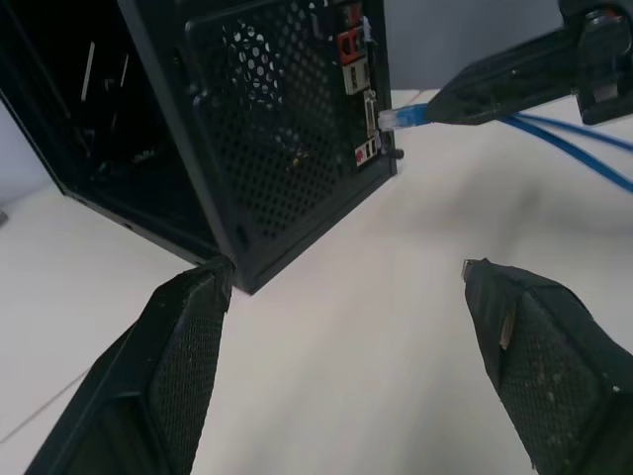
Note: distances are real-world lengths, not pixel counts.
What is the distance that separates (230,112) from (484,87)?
0.131 m

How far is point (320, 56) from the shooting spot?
25.5 cm

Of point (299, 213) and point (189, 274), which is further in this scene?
point (299, 213)

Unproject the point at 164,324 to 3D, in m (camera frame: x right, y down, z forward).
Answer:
(-0.027, 0.015, 0.069)

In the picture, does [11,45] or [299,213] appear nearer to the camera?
[299,213]

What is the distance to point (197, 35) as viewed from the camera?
19.0 cm

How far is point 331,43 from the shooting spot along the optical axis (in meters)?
0.260

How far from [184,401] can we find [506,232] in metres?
0.251

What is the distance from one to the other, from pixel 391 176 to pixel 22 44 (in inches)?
15.15

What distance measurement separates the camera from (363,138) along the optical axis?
31.4cm

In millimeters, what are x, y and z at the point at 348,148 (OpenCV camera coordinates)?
(25, -70, 302)

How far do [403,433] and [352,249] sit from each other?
5.83 inches

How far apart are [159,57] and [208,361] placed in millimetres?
154

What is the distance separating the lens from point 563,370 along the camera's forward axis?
0.208 feet

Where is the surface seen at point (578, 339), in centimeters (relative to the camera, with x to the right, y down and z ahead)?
(4.2, 1.6, 6.2)

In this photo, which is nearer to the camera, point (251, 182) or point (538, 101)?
point (538, 101)

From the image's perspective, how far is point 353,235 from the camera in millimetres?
300

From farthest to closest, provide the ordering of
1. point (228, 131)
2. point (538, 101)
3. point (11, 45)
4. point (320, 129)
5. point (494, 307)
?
point (11, 45) > point (320, 129) > point (228, 131) > point (538, 101) > point (494, 307)

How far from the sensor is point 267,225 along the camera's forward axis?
25.7cm

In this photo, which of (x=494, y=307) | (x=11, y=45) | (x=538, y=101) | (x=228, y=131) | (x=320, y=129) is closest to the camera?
(x=494, y=307)

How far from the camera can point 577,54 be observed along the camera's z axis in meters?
0.162

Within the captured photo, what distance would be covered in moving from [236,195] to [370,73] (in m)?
0.151

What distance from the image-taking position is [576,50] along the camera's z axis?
0.161 m
